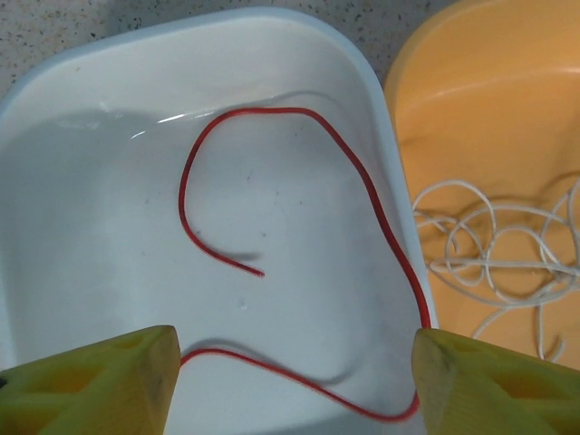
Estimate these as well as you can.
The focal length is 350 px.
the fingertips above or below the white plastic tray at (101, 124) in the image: below
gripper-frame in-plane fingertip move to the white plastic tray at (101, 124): 10 centimetres to the left, 3 centimetres up
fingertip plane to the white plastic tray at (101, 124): 11 centimetres
